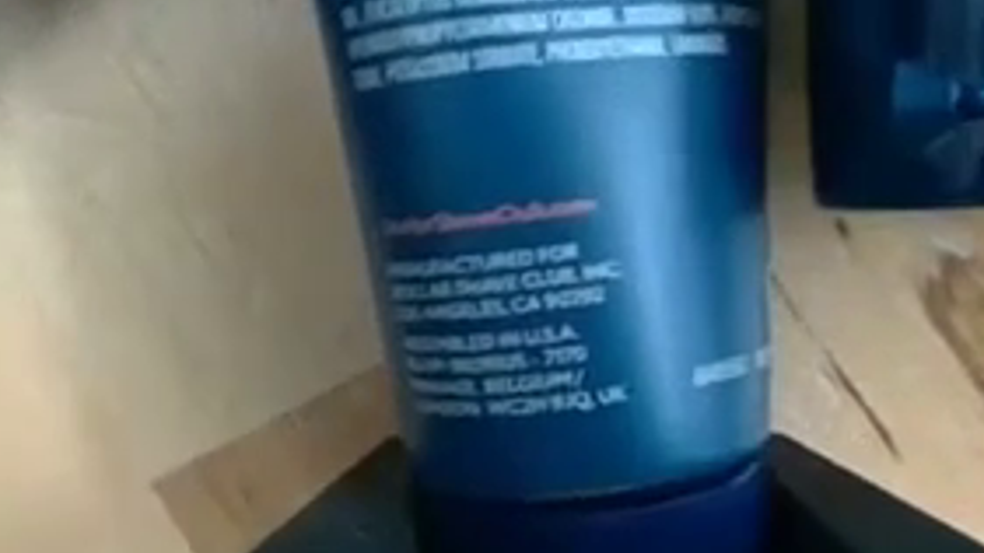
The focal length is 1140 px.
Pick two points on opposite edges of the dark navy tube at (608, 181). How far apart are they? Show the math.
Real size ≈ 2.9 cm
Edges: (359, 191), (761, 175)
Apparent size = √((761 − 359)² + (191 − 175)²) = 402 px
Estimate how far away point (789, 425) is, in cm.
10.5
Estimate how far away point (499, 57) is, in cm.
7.3
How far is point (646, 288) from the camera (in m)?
0.077
